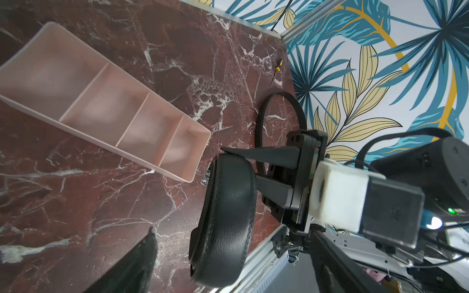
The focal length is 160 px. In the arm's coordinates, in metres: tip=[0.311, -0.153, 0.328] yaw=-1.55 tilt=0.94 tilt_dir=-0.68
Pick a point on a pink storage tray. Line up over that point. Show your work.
Pink storage tray: pixel (61, 82)
Going straight down, the gripper lands at: (208, 228)
Offset right in the picture ~ -0.122 m
Offset up in the picture ~ 0.187 m
Picture right, in the arm's axes = (cos(yaw), sin(yaw)) = (cos(-1.55), sin(-1.55)) = (0.021, -1.000)
Picture up, in the arm's axes = (-sin(yaw), cos(yaw)) = (1.000, 0.021)
Move = offset right * picture right + offset up * picture up = -0.122 * (0.021, -1.000) + 0.187 * (1.000, 0.021) = (0.184, 0.126) m
New position = tip + move = (0.311, -0.153) + (0.184, 0.126) = (0.495, -0.027) m
Length of the move = sqrt(0.184**2 + 0.126**2) = 0.223 m
Already lined up (within 0.02 m)? 0.223 >= 0.02, so no
